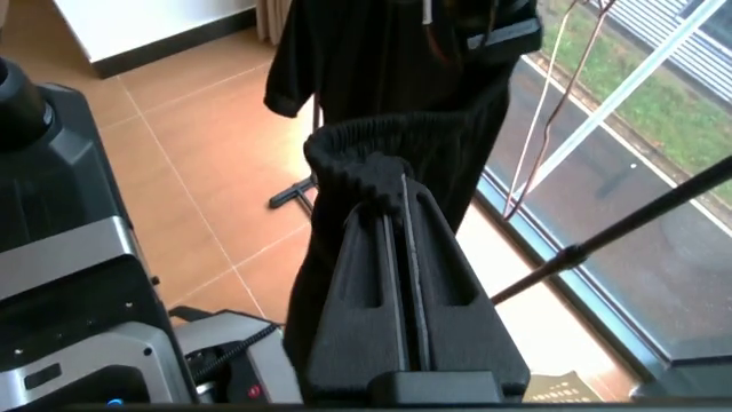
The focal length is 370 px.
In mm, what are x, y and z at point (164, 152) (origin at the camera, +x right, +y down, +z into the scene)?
(-831, -238, 1522)

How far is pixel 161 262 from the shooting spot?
130.9 cm

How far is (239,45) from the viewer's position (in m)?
1.811

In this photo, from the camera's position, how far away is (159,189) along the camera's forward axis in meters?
1.444

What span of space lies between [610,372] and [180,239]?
5.209 feet

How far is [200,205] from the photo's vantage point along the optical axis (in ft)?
4.698

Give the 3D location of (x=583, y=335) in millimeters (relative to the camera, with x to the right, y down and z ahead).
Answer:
(771, 441, 1274)

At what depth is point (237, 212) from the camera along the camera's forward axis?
4.686 feet

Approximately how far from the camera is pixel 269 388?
37.07 inches

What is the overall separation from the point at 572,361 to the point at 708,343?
0.370m

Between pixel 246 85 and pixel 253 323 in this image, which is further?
pixel 246 85

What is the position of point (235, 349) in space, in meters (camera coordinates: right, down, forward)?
(-0.340, 0.370, 0.969)

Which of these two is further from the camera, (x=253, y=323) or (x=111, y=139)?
(x=111, y=139)

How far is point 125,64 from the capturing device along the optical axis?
5.575ft

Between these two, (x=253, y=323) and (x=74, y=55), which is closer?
(x=253, y=323)

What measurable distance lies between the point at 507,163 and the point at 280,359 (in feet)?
3.529

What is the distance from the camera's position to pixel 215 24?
5.915 ft

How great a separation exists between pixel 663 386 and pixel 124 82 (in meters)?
2.365

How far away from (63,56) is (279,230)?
139.9cm

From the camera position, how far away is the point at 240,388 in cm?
94.1

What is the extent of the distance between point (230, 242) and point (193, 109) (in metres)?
0.672
